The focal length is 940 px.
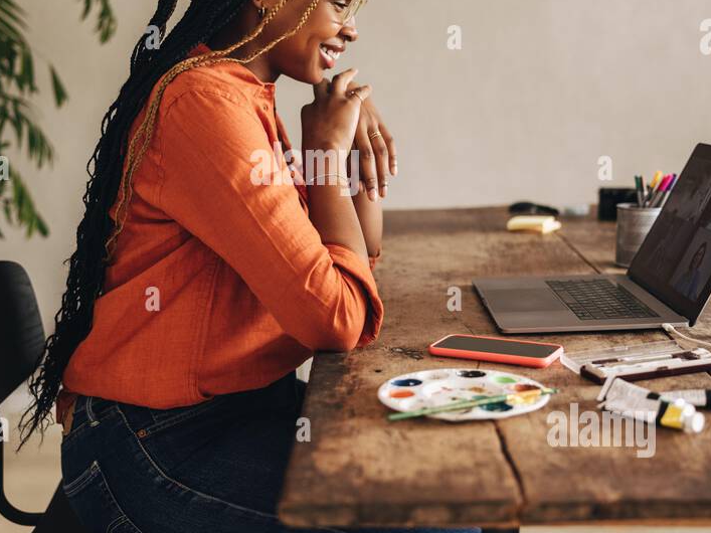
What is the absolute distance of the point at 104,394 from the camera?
1203mm

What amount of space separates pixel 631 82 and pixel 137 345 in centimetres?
228

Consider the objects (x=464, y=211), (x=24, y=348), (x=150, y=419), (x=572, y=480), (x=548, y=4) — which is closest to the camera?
(x=572, y=480)

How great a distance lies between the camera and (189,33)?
1.29 metres

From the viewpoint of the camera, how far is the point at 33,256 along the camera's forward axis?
3120 mm

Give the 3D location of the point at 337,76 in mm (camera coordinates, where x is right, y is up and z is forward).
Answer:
(-26, 269, 1323)

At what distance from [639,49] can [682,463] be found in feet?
7.91

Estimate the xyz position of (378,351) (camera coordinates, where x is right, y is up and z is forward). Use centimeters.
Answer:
(3, -11, 120)

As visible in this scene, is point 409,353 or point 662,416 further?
point 409,353

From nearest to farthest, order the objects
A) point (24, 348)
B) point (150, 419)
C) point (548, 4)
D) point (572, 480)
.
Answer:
point (572, 480) → point (150, 419) → point (24, 348) → point (548, 4)

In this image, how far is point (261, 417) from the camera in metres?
1.26

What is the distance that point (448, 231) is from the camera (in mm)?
2189

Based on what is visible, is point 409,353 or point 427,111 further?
point 427,111

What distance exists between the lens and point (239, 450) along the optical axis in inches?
46.2

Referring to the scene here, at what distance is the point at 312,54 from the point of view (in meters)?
1.31

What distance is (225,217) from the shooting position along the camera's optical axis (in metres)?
1.08

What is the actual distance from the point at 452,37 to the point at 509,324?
1.89m

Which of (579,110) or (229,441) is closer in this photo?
(229,441)

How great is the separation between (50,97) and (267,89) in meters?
1.98

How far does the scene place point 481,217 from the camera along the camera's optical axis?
7.93 feet

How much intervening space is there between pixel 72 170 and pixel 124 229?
6.38 ft

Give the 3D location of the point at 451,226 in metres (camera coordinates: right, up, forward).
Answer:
(0.23, 0.10, 2.27)

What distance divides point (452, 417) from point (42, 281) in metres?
2.47
